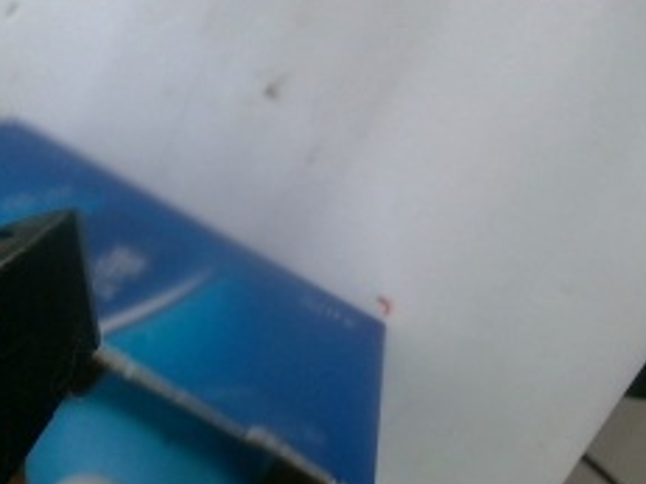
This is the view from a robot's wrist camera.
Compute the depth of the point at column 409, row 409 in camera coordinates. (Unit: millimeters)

The point at column 409, row 409 sits about 363mm away.

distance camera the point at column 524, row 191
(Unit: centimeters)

Approximately 32.7cm.

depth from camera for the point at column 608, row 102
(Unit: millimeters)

It's about 312mm away.

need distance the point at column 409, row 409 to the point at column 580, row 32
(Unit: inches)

9.1in

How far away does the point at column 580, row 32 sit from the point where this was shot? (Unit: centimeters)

The camera is 30.5cm from the point at column 580, row 32.

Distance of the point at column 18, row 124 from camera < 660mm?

Yes.

